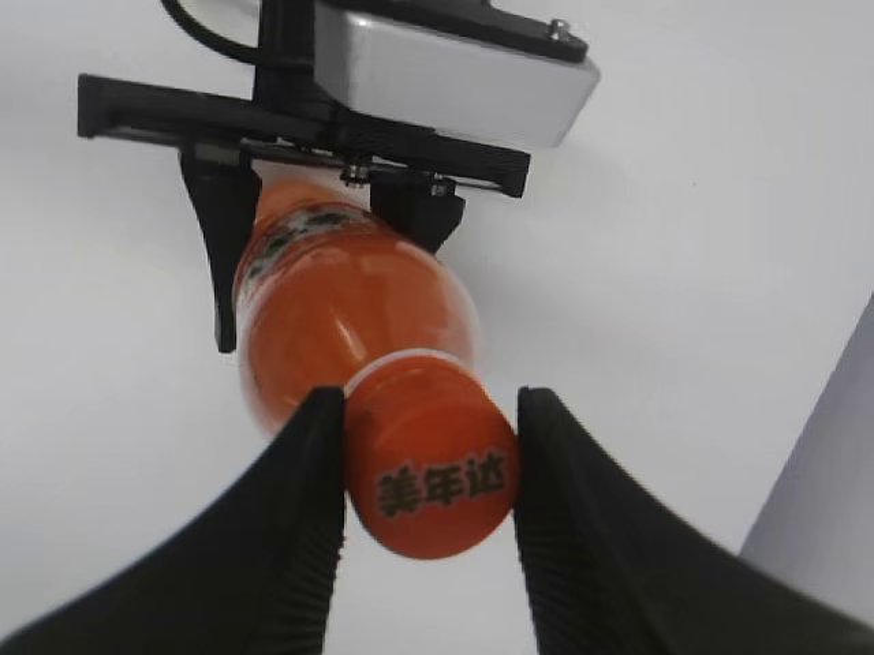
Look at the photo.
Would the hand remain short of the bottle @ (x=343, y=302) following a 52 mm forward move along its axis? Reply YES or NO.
NO
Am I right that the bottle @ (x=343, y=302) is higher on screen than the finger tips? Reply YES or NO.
YES.
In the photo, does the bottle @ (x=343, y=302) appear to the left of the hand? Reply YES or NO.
YES
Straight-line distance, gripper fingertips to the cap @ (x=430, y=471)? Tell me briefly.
Distance from the fingertips to the cap @ (x=430, y=471): 14 mm.
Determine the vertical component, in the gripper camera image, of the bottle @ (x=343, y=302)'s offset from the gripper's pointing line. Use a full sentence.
In the gripper frame, the vertical correction needed to align with the bottle @ (x=343, y=302) is 13 mm up.
